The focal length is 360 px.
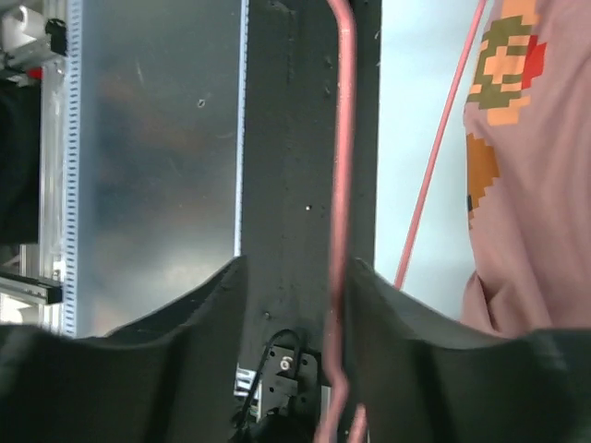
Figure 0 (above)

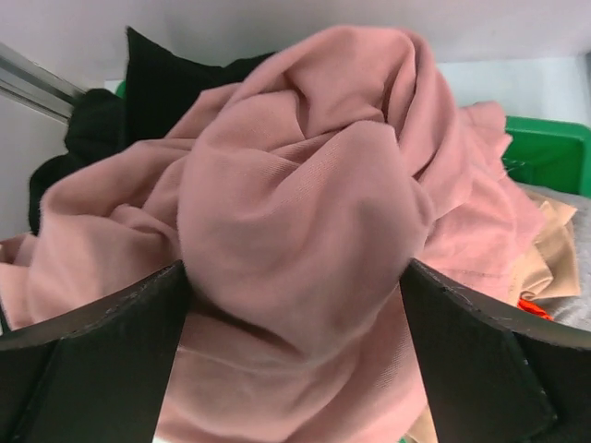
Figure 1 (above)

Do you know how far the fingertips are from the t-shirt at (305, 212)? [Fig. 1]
About 0.033 m straight-line.

